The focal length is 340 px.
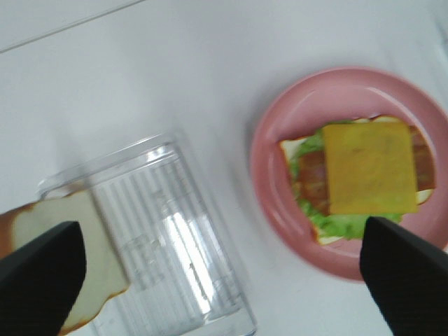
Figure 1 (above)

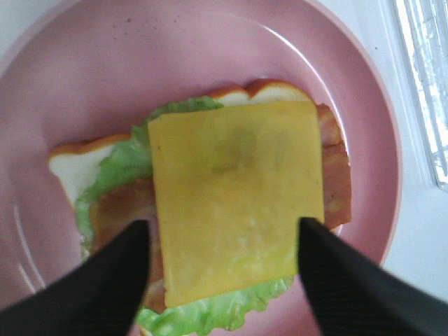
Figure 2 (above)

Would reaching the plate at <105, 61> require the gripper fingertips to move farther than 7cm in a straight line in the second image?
Yes.
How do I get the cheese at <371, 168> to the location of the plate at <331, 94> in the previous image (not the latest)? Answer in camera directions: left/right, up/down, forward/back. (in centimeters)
2cm to the left, then 7cm up, then 4cm forward.
